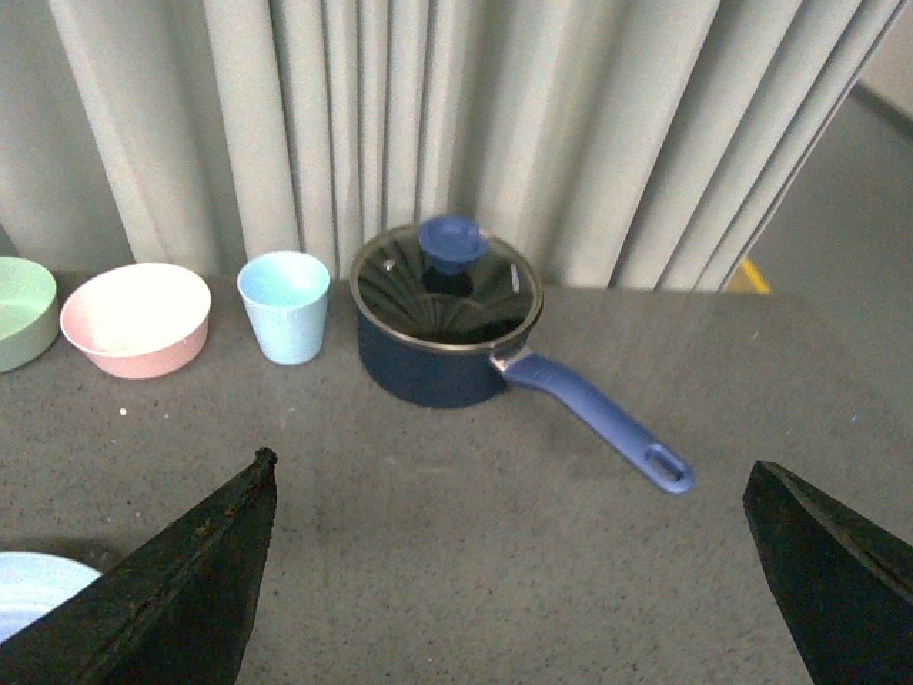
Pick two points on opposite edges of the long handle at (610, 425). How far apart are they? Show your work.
True span ≈ 16.6 cm
Edges: (511, 356), (692, 483)
Span in the image = √((692 - 511)² + (483 - 356)²) = 221 px
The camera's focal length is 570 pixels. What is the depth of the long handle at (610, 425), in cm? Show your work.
Depth = focal length × true span / span in the image = 570 × 16.6 / 221 = 42.8 cm
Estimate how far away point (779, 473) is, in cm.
9.2
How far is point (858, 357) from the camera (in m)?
0.624
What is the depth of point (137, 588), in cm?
6.8
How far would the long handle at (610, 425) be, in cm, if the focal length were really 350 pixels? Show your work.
Depth = focal length × true span / span in the image = 350 × 16.6 / 221 = 26.3 cm
